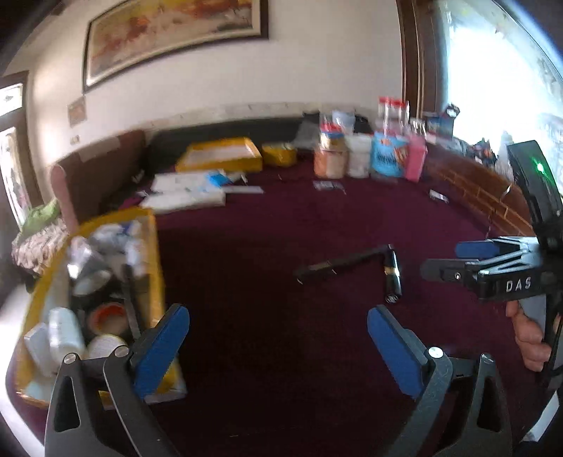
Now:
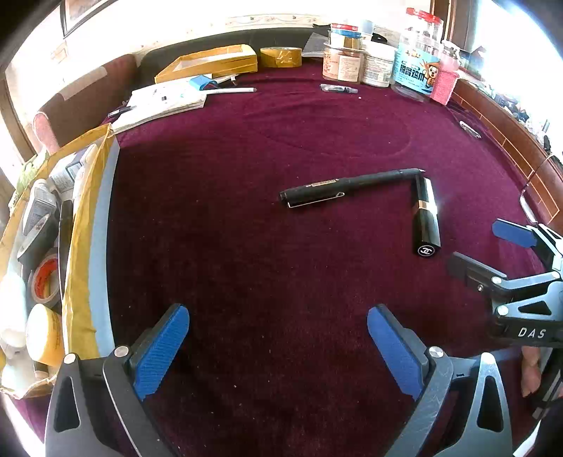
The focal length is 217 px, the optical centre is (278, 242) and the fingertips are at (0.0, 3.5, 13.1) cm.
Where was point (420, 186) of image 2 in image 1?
[389, 258]
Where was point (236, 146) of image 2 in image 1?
[256, 240]
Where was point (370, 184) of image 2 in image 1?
[353, 262]
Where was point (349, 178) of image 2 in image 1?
[339, 260]
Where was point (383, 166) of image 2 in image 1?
[363, 247]
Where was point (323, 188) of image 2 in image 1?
[322, 268]
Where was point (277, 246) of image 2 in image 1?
[293, 310]
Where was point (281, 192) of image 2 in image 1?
[294, 273]
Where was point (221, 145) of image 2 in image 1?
[244, 239]
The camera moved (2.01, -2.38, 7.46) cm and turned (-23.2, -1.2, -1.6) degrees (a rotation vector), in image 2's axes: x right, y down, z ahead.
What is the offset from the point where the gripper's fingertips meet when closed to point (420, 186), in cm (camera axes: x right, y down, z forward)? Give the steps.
Same point in image 1: (389, 258)
Lens distortion: too large to triangulate
Depth ~ 14.5 cm
Right of the camera ~ 11.7 cm
Down from the camera ~ -4.6 cm
Offset = (right, down, depth) - fingertips = (11.7, -4.6, 14.5) - (0.0, 3.5, 13.1) = (11.7, -8.1, 1.4) cm
Between the fingers? no
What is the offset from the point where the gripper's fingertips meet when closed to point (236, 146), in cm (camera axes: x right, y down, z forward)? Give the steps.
Same point in image 1: (256, 240)
Lens distortion: too large to triangulate
Depth ~ 19.6 cm
Right of the camera ~ -4.2 cm
Down from the camera ~ -9.5 cm
Offset = (right, down, depth) - fingertips = (-4.2, -9.5, 19.6) - (0.0, 3.5, 13.1) = (-4.2, -13.0, 6.5) cm
Between the fingers? no
